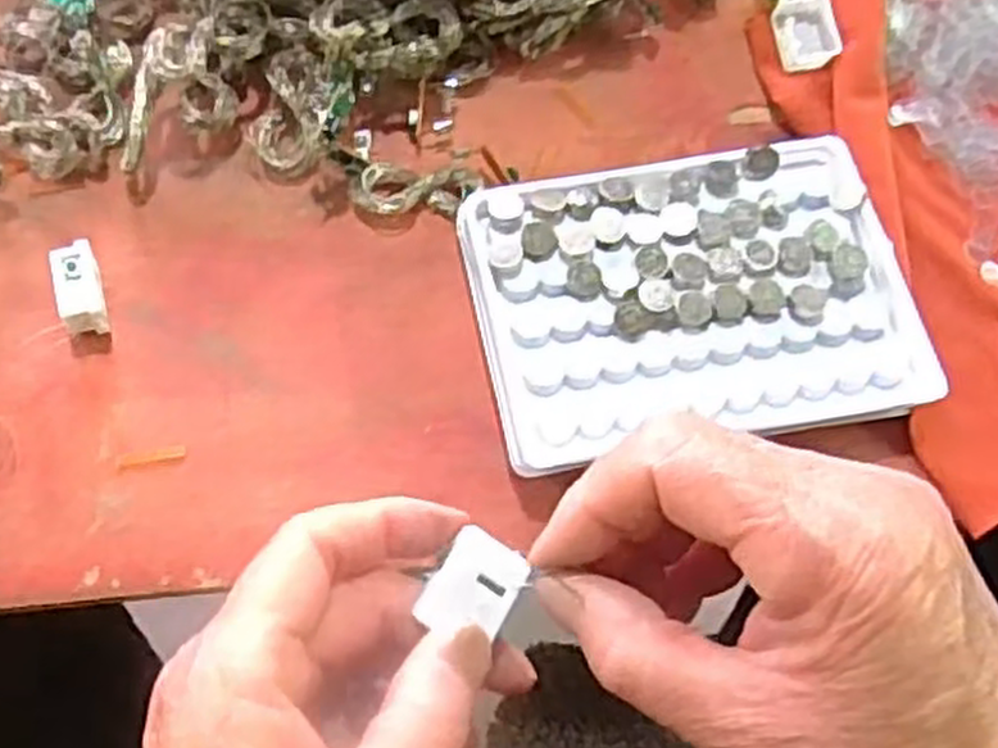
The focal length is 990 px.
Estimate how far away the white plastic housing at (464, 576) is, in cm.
24.0
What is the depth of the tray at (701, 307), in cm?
32.0
